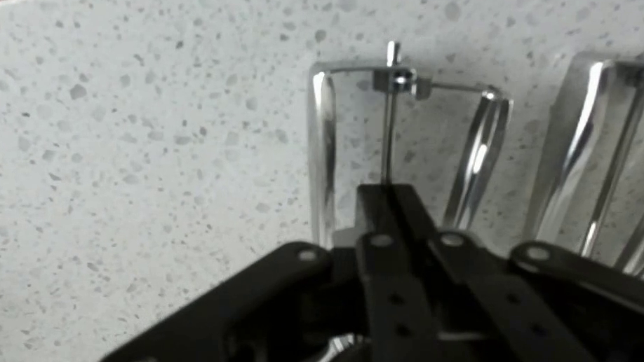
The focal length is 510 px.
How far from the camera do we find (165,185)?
0.176 m

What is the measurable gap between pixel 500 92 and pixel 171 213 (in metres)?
0.120

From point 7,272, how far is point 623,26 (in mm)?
228

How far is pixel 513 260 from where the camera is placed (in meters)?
0.125

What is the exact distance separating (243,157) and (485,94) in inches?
3.27

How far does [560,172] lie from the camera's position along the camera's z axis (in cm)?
17.2

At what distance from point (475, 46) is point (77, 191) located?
0.141m

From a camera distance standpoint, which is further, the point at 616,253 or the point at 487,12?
the point at 616,253

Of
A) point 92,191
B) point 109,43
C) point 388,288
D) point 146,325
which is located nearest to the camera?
point 388,288

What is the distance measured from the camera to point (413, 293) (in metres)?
0.102

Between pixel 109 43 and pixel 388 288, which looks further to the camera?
pixel 109 43

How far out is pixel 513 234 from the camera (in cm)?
20.0

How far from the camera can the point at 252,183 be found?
0.179 metres

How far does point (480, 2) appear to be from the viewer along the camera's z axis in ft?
0.522

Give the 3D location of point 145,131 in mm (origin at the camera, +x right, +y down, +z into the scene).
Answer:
(-58, -16, 166)

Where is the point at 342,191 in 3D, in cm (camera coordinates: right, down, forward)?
(0.7, 0.4, 18.3)

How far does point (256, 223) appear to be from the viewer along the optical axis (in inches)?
7.35
